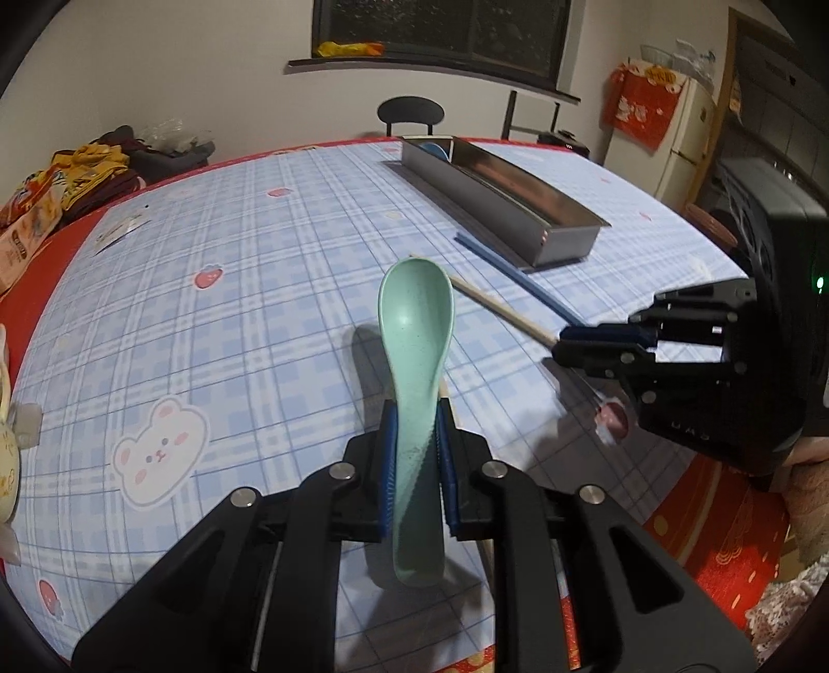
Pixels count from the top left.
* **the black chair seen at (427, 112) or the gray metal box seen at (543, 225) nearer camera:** the gray metal box
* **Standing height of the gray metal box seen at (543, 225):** 39 mm
